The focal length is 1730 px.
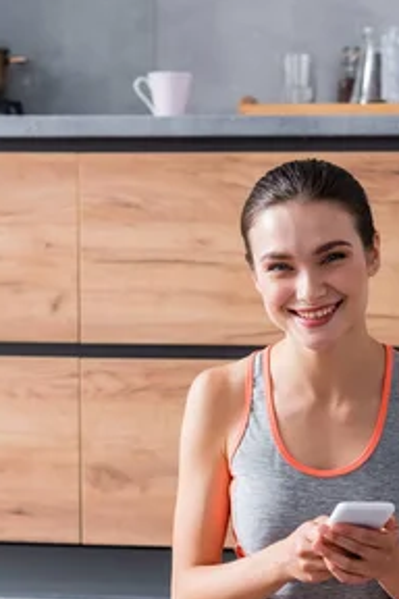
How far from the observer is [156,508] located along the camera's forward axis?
332cm

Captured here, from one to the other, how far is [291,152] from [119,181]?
1.09 feet

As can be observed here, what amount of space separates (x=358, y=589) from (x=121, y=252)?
140 cm

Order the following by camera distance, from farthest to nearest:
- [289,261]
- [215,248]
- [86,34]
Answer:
[86,34] → [215,248] → [289,261]

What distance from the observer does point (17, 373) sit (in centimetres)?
335

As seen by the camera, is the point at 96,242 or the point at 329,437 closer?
the point at 329,437

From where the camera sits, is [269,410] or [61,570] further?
[61,570]

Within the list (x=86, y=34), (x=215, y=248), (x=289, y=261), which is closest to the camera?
(x=289, y=261)

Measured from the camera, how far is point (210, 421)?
2098 mm

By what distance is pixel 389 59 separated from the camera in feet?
13.1

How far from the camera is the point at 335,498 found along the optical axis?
6.59ft

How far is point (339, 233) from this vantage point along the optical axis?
77.6 inches

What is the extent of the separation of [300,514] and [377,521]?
0.25 meters

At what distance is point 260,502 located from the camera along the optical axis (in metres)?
2.04

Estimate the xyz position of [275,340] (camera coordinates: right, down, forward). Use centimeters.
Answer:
(14, 8, 328)

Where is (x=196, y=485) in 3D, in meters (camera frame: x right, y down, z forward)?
(0.00, 0.23, 2.09)

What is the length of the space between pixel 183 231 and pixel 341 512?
5.13 feet

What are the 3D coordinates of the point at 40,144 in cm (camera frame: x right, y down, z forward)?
(-30, -30, 333)

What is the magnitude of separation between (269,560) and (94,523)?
1460 mm

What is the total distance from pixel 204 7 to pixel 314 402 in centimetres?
224

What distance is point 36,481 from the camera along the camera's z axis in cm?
336

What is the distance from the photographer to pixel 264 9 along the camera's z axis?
4136mm

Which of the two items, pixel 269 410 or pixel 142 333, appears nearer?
pixel 269 410
